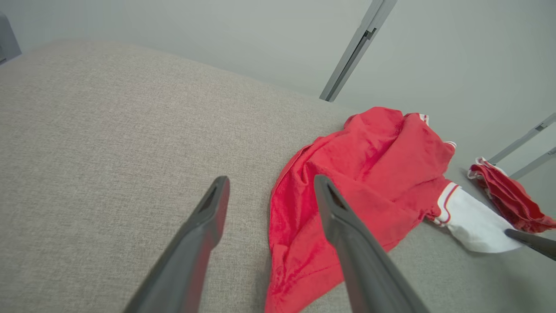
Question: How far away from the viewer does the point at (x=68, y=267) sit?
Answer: 14.0 cm

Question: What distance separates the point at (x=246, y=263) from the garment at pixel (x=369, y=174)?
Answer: 18.1 cm

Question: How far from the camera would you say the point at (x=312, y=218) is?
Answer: 20.3 cm

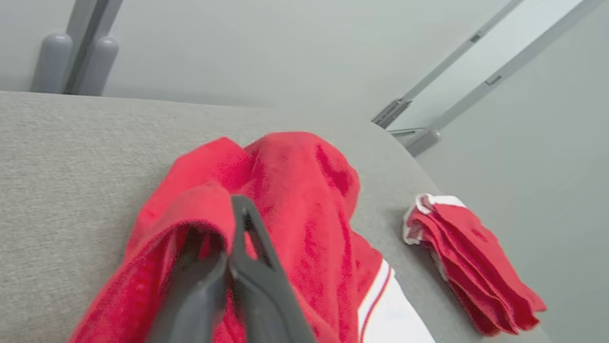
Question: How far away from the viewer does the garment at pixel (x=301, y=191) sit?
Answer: 24.2 cm

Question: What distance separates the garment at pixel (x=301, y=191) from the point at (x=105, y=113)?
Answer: 17.8 cm

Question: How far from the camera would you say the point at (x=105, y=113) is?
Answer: 29.9 cm

